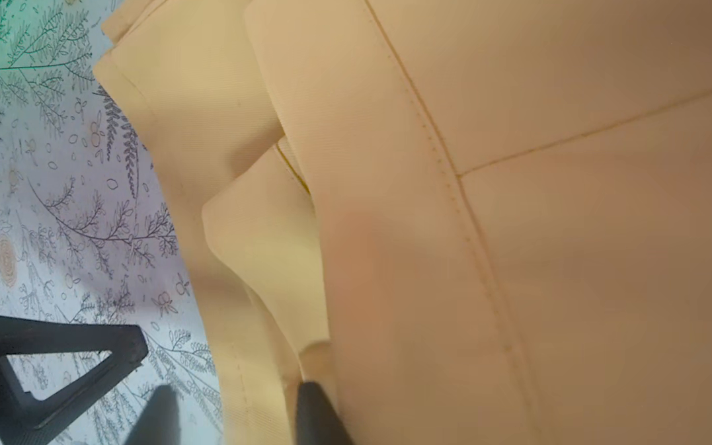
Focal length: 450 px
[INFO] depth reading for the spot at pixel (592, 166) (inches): 3.8
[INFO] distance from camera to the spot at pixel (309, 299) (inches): 6.0
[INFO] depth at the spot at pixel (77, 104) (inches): 8.8
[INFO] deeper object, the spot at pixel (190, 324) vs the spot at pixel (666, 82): spot at pixel (190, 324)
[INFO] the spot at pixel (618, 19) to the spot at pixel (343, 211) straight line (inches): 2.6
